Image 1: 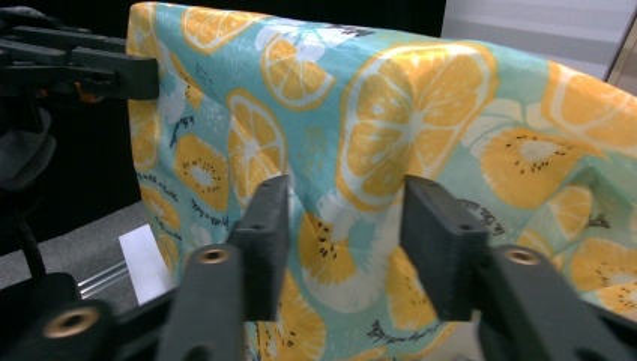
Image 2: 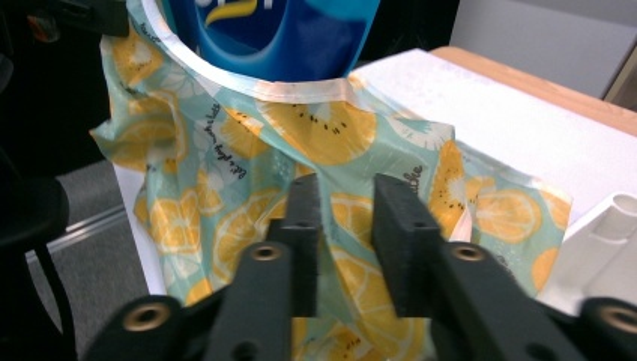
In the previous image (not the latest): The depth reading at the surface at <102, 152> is 116.0 cm.
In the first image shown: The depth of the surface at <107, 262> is 124.8 cm.
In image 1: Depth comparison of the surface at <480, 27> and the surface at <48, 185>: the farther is the surface at <480, 27>.
